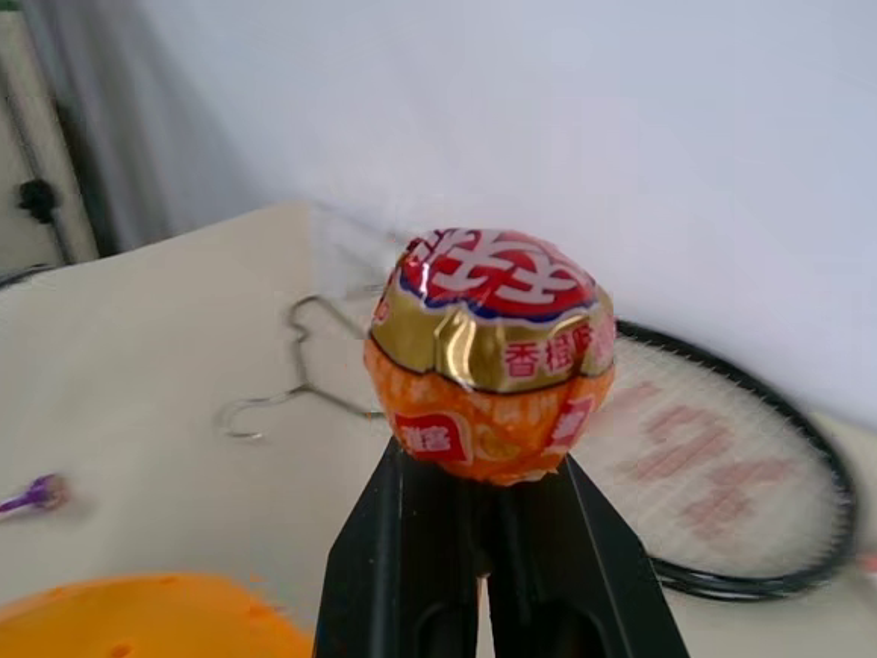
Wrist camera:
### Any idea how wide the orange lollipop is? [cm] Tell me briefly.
About 2.8 cm, judging by the image.

